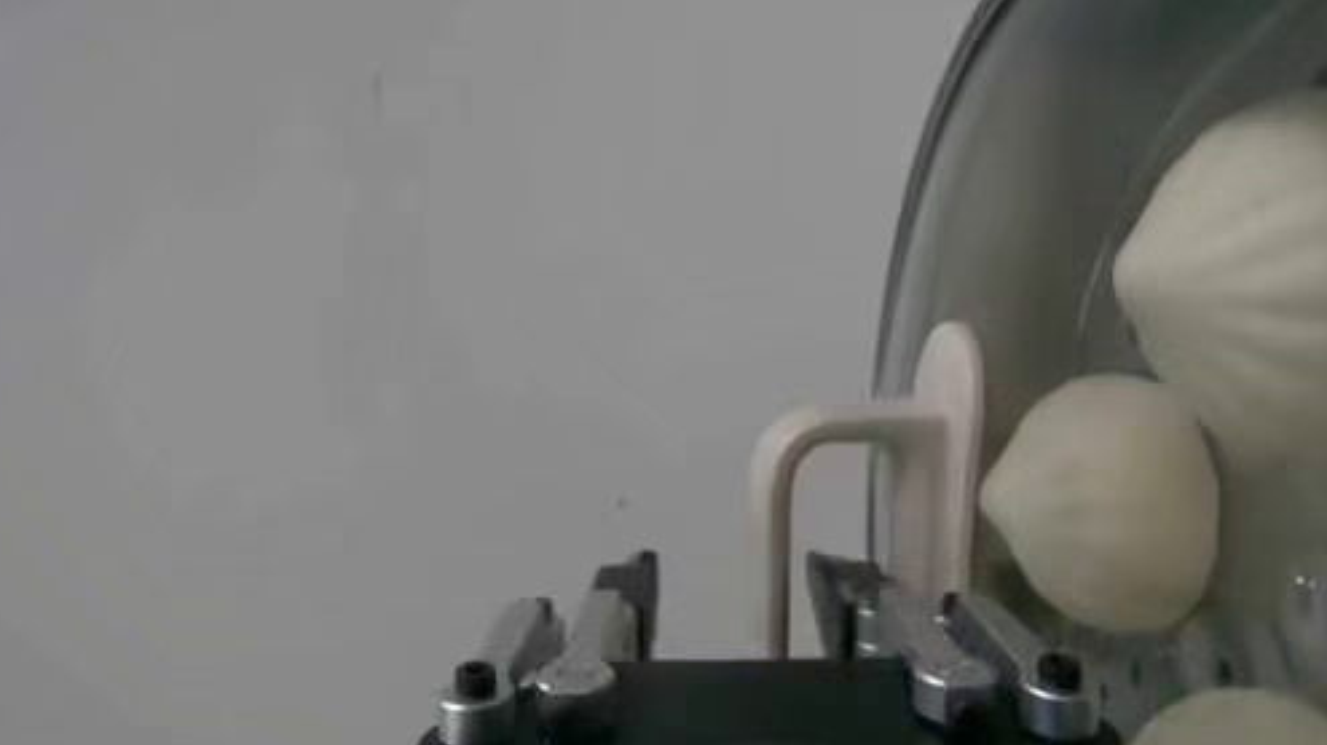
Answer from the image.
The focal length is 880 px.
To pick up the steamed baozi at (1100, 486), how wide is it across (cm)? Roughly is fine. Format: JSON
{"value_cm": 6}
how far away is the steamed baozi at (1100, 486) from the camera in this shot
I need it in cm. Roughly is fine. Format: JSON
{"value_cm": 24}
